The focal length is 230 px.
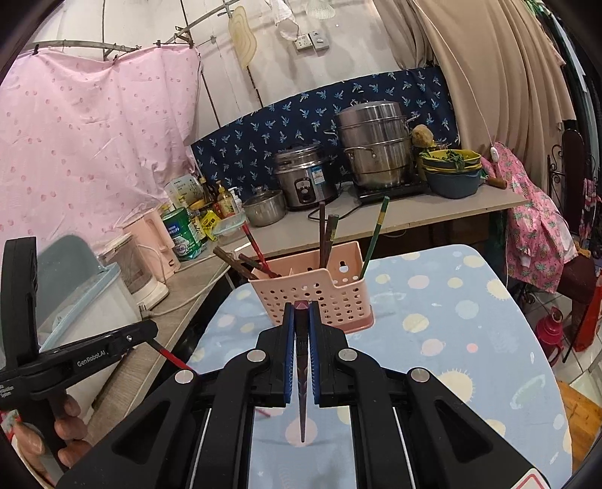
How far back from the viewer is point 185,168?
1.160 m

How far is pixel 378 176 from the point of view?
0.784 meters

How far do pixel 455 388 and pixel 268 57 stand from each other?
1517 millimetres

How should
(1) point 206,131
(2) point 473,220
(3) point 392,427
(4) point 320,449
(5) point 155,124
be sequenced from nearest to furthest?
(3) point 392,427 → (4) point 320,449 → (2) point 473,220 → (5) point 155,124 → (1) point 206,131

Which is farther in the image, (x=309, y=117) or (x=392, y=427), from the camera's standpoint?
(x=309, y=117)

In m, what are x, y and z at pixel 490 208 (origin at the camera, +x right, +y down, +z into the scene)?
(0.593, -0.139, 0.550)

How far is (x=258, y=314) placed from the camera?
52.4 centimetres

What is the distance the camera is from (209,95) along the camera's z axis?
108.2cm

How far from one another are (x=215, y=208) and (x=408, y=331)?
1.005m

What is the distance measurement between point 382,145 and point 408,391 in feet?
2.643

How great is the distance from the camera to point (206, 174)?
125.4 centimetres

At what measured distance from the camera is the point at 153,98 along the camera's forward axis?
78.5cm

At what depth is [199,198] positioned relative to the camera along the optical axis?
1204 mm

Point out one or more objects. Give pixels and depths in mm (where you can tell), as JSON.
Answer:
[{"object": "caddy", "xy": [320, 288], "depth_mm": 357}, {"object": "dark tapered chopstick", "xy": [302, 376]}]

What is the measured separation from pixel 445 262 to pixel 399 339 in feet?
0.788

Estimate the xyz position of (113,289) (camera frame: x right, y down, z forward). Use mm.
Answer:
(-404, 77, 374)

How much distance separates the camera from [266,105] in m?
1.098

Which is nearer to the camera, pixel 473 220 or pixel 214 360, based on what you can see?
pixel 214 360
